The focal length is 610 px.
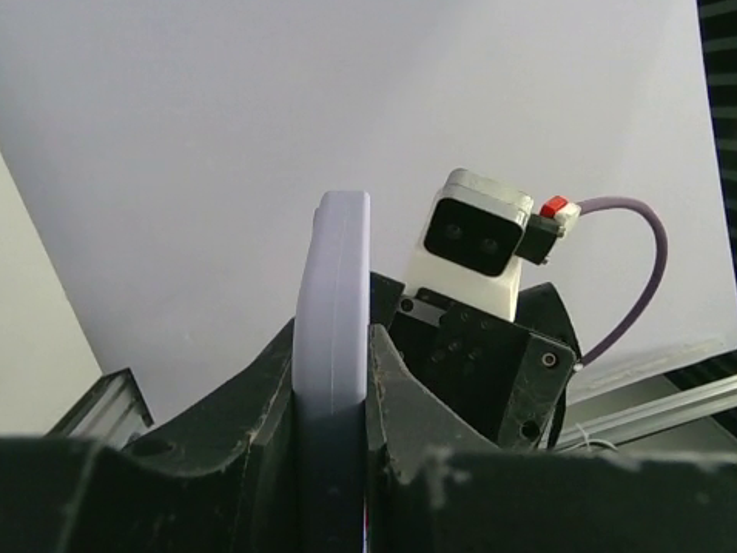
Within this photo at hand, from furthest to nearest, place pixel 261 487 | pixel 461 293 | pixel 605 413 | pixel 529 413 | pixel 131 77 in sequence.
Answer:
pixel 605 413 > pixel 131 77 > pixel 461 293 > pixel 529 413 > pixel 261 487

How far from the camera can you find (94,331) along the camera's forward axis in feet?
2.78

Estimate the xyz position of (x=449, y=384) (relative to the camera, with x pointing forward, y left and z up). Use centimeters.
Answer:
(27.9, -3.7, -4.9)

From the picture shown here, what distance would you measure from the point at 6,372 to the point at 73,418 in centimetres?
11.7

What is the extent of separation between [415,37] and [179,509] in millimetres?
816

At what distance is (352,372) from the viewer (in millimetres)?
103

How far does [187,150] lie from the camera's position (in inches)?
31.29

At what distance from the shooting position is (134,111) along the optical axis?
2.538 feet

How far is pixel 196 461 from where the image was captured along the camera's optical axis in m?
0.07

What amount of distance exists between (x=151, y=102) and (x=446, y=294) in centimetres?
62.0

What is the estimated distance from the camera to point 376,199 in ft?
2.77

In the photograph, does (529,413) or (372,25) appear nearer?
(529,413)

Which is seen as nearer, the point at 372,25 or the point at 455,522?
the point at 455,522

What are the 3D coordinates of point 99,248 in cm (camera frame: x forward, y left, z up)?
(81.7, 36.6, 3.8)

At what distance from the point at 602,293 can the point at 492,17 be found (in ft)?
1.42

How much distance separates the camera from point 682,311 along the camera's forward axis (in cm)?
94.6

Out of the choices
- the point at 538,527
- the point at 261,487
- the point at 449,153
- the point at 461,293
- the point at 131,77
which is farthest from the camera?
the point at 449,153

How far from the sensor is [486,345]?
10.95 inches

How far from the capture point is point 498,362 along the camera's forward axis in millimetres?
276

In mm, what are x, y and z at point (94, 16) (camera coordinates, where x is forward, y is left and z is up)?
(738, 341, 325)

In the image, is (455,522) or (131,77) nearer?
(455,522)

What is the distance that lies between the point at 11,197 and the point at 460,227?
0.65m

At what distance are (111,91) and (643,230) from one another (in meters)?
0.77
